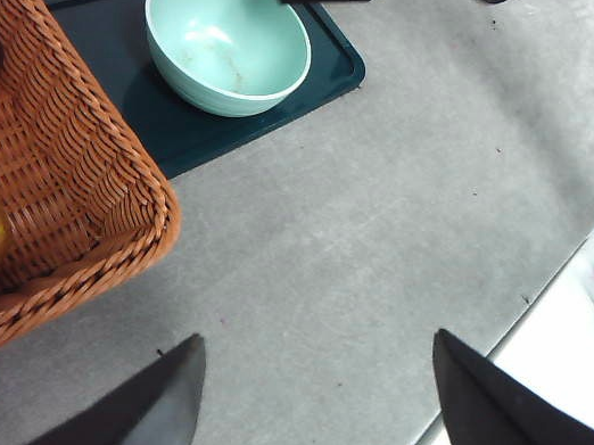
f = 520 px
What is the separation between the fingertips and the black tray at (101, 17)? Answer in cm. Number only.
37.0
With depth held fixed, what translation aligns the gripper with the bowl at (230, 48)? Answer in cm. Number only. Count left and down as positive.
7.7, -5.6
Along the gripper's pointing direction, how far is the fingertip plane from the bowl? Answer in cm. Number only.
34.9
